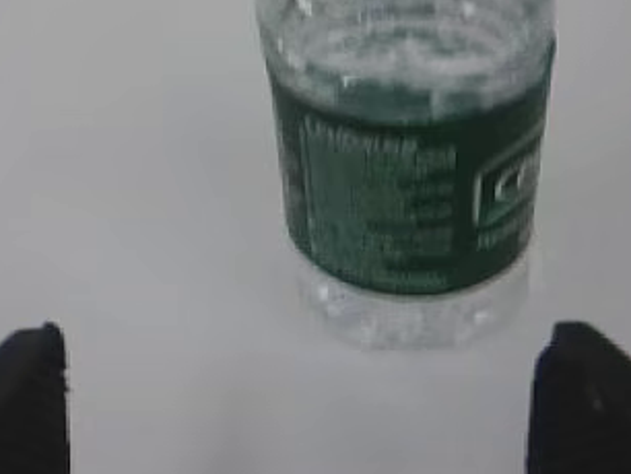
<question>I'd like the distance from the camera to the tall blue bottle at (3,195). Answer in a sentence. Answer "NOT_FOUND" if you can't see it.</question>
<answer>NOT_FOUND</answer>
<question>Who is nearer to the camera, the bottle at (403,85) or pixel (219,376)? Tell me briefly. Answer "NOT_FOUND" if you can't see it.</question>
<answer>Closer: the bottle at (403,85)</answer>
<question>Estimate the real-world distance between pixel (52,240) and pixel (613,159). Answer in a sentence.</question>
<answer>They're about 16.8 cm apart.</answer>
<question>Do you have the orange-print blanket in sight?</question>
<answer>no</answer>
